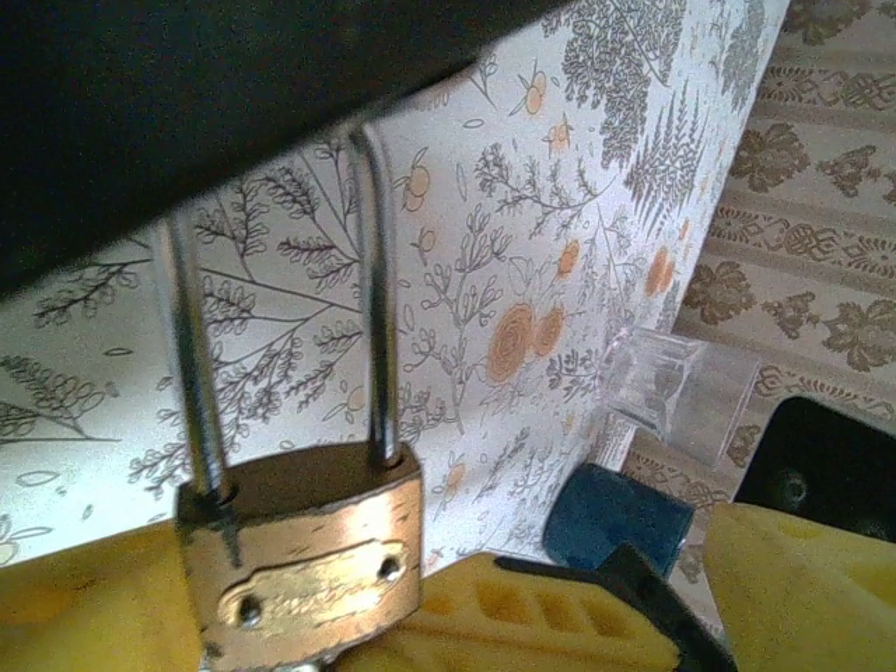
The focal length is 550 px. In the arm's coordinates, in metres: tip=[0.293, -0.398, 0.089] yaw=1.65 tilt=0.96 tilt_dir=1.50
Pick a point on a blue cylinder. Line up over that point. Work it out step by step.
Blue cylinder: pixel (616, 515)
Where the gripper would land: (215, 390)
Offset right in the image ≈ 0.218 m
Offset up in the image ≈ -0.236 m
Image right, in the arm's axes = (cos(yaw), sin(yaw)) = (cos(1.65), sin(1.65)) = (-0.079, 0.997)
Image up, in the arm's axes = (-sin(yaw), cos(yaw)) = (-0.997, -0.079)
Move = offset right * image right + offset up * image up = 0.218 * (-0.079, 0.997) + (-0.236) * (-0.997, -0.079) = (0.218, 0.236) m
New position = tip + move = (0.293, -0.398) + (0.218, 0.236) = (0.511, -0.162) m
Length of the move = sqrt(0.218^2 + 0.236^2) = 0.321 m
Lined up already (within 0.02 m)? 0.321 >= 0.02, so no
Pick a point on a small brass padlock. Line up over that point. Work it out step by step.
Small brass padlock: pixel (301, 560)
Where the gripper would land: (215, 390)
Offset right in the image ≈ -0.026 m (measured parallel to the ground, though from here the point appears right of the landing spot)
Offset up in the image ≈ 0.017 m (measured parallel to the ground, though from here the point appears below the landing spot)
Image right, in the arm's axes = (cos(yaw), sin(yaw)) = (cos(1.65), sin(1.65)) = (-0.079, 0.997)
Image up, in the arm's axes = (-sin(yaw), cos(yaw)) = (-0.997, -0.079)
Move = offset right * image right + offset up * image up = -0.026 * (-0.079, 0.997) + 0.017 * (-0.997, -0.079) = (-0.015, -0.027) m
New position = tip + move = (0.293, -0.398) + (-0.015, -0.027) = (0.278, -0.425) m
Length of the move = sqrt((-0.015)^2 + (-0.027)^2) = 0.031 m
Lined up already (within 0.02 m)? 0.031 >= 0.02, so no
